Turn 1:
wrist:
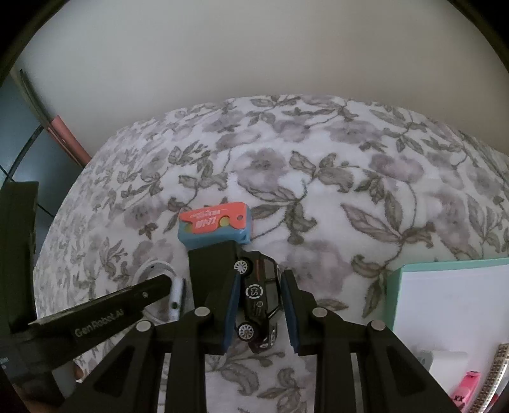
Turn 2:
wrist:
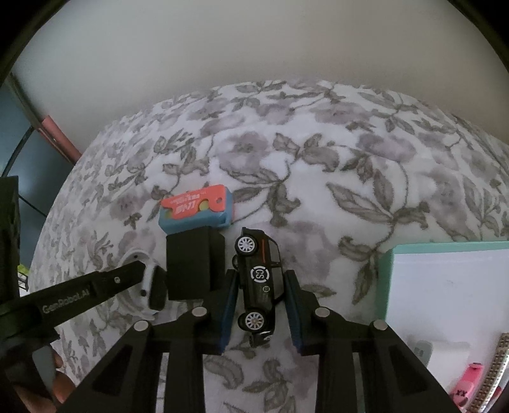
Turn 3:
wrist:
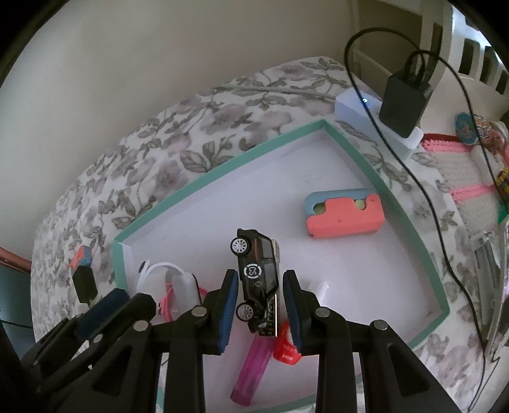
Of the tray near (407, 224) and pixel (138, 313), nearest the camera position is pixel (138, 313).
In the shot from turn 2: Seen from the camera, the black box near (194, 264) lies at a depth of 12.4 cm.
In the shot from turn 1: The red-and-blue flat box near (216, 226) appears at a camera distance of 16.8 cm.
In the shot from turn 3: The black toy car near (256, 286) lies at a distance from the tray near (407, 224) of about 13.6 cm.
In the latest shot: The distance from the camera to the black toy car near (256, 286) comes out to 12.1 cm.
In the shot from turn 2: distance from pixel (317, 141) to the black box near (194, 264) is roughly 16.5 cm
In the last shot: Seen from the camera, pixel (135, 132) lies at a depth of 33.4 cm.
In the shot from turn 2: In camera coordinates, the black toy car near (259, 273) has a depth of 10.5 cm.
